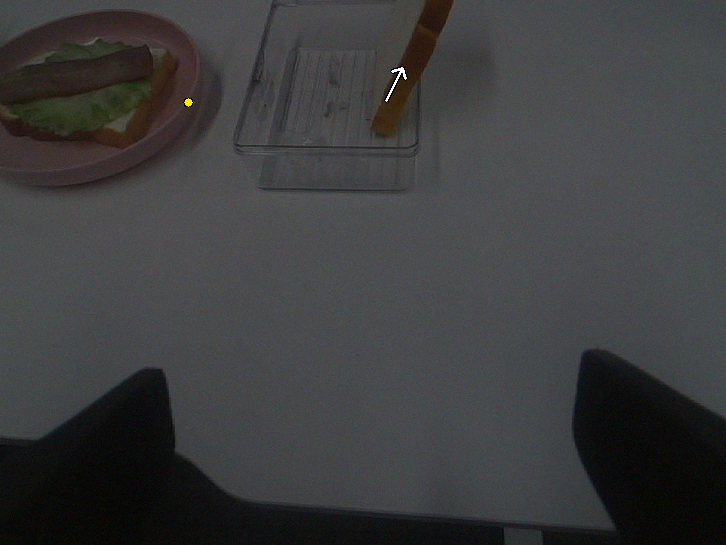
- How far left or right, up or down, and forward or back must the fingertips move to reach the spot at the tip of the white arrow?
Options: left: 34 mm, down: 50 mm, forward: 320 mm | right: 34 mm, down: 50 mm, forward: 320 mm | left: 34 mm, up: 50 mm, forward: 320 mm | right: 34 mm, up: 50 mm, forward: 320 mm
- right: 34 mm, up: 50 mm, forward: 320 mm
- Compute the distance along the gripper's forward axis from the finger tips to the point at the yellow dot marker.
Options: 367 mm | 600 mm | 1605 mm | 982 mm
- 367 mm
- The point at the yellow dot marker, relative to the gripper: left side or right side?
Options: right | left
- left
